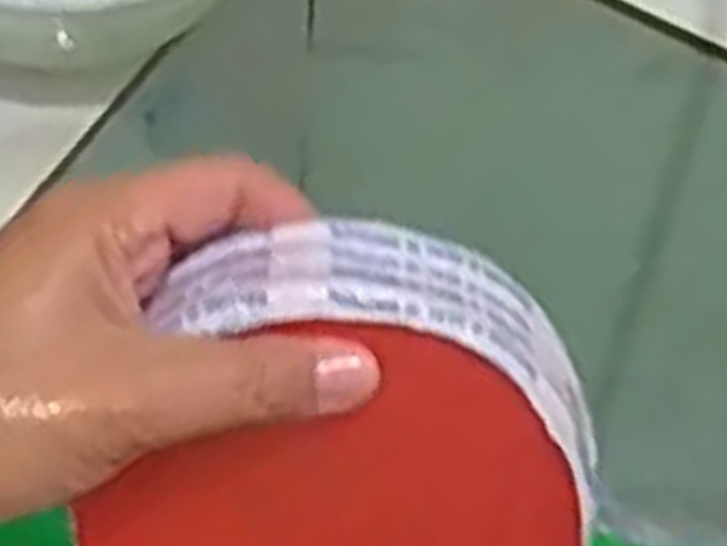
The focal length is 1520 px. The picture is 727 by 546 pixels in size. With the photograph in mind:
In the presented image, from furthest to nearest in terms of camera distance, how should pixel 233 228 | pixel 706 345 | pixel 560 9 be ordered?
1. pixel 706 345
2. pixel 560 9
3. pixel 233 228

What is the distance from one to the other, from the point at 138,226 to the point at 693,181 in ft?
1.475

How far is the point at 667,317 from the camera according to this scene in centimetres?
78.3

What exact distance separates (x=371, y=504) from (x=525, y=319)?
55 millimetres

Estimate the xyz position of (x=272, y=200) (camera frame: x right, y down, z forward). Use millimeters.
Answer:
(-21, -16, 341)

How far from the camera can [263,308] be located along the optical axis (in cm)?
32.4

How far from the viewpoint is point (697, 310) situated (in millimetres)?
777

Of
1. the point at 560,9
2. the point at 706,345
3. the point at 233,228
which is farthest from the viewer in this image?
the point at 706,345

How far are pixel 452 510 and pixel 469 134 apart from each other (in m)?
0.429

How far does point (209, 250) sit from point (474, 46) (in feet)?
1.383

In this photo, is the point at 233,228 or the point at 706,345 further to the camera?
the point at 706,345

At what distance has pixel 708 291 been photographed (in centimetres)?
76.8

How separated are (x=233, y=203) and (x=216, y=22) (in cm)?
43.1

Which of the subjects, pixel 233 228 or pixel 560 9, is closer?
pixel 233 228

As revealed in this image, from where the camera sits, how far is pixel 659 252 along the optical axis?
75.9 cm

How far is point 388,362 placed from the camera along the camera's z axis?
32.9 centimetres

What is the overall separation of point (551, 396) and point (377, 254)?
4.9 centimetres

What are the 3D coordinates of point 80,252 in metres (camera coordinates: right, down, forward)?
(-0.060, -0.004, 0.320)

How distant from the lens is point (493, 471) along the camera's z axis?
13.59 inches

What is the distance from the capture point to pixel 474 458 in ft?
1.127

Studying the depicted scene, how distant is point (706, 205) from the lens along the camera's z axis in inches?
28.94

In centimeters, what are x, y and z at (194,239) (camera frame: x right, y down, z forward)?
(-3.8, -0.7, 34.0)
